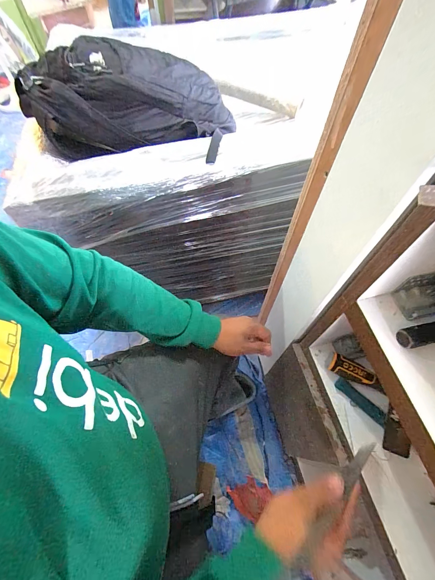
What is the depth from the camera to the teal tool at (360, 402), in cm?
51.0
